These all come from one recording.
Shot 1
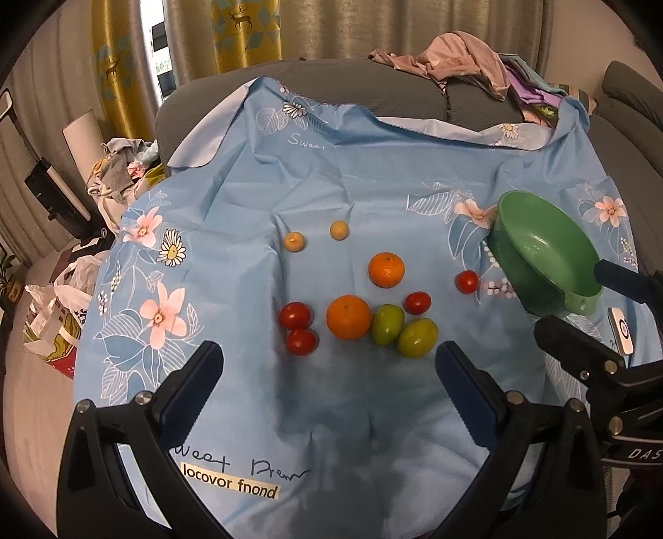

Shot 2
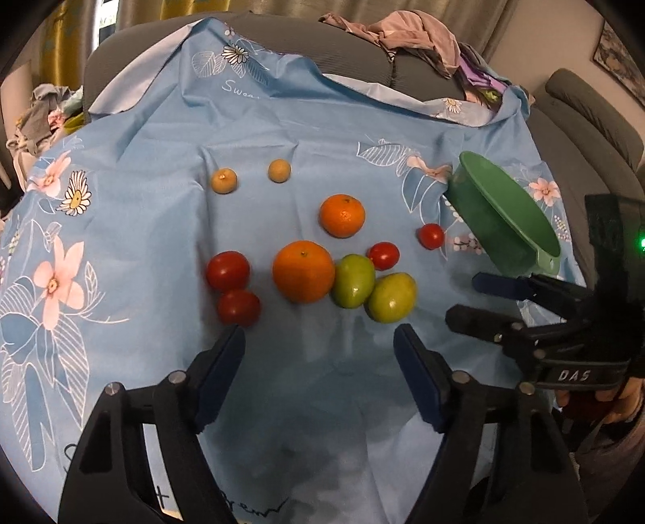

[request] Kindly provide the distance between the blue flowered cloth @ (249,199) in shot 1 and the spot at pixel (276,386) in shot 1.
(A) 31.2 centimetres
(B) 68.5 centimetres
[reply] (A) 31.2 centimetres
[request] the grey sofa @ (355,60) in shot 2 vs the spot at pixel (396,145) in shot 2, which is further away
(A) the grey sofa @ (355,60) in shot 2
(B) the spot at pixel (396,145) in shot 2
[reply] (A) the grey sofa @ (355,60) in shot 2
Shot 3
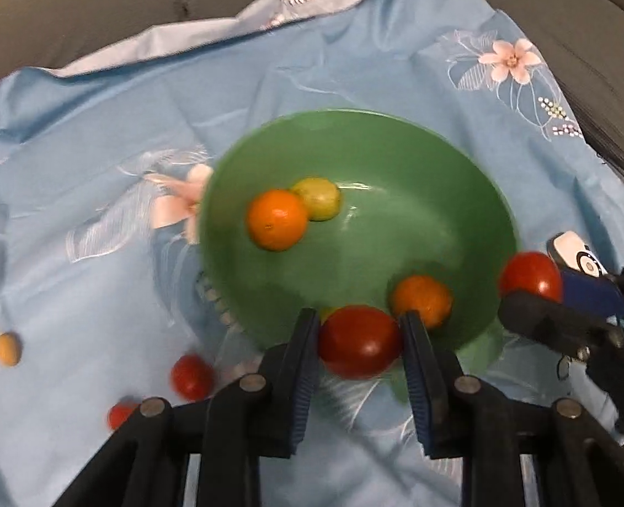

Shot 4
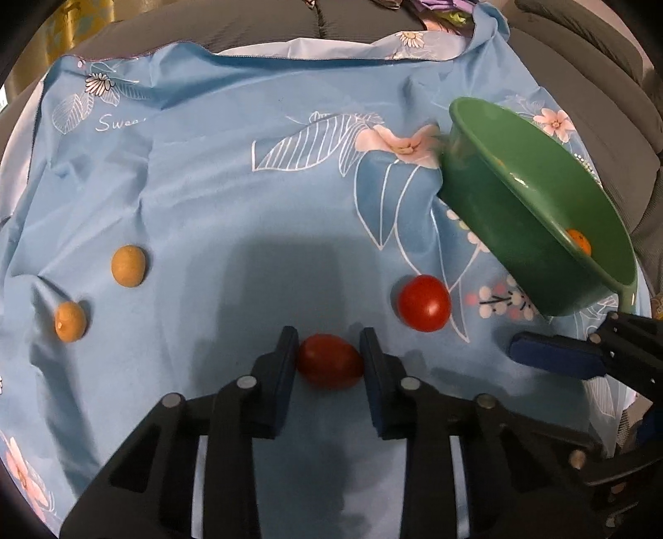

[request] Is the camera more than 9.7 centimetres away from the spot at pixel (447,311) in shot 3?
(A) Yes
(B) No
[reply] (A) Yes
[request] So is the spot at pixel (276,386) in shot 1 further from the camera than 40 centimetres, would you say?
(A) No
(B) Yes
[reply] (A) No
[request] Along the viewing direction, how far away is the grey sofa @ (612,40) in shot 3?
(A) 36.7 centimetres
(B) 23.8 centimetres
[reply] (A) 36.7 centimetres
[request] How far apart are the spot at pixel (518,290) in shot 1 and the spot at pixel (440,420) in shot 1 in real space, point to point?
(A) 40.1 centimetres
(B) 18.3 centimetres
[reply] (B) 18.3 centimetres
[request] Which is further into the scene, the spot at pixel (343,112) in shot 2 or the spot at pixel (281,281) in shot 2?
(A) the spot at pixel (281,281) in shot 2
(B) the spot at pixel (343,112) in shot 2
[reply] (B) the spot at pixel (343,112) in shot 2
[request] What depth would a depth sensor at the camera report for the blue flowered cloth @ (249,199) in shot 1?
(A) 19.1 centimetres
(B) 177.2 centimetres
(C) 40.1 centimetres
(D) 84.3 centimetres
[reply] (C) 40.1 centimetres
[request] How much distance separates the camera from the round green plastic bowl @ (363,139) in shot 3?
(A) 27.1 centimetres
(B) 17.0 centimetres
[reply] (A) 27.1 centimetres
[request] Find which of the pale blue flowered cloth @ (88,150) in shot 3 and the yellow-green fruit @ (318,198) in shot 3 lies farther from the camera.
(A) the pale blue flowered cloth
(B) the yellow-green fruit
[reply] (A) the pale blue flowered cloth
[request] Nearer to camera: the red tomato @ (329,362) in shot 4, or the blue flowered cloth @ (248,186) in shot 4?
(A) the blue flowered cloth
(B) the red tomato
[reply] (B) the red tomato
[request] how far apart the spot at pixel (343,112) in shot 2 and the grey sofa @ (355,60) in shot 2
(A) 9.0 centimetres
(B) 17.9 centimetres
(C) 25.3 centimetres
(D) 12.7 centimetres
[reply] (B) 17.9 centimetres
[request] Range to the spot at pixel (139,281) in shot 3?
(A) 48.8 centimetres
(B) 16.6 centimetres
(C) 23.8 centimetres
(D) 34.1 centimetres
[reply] (C) 23.8 centimetres
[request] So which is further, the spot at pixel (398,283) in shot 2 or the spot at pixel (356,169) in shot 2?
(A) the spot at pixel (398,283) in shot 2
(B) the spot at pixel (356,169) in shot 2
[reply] (B) the spot at pixel (356,169) in shot 2
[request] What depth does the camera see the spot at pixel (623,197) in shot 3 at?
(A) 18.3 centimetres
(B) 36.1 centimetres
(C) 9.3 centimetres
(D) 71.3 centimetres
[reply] (B) 36.1 centimetres
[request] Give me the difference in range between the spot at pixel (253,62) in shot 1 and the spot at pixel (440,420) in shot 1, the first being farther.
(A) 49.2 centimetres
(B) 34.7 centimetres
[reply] (A) 49.2 centimetres
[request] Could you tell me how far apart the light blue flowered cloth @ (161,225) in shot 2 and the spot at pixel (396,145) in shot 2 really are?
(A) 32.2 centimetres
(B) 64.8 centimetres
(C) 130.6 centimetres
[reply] (A) 32.2 centimetres
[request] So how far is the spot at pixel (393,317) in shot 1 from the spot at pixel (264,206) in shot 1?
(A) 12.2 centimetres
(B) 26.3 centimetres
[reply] (B) 26.3 centimetres
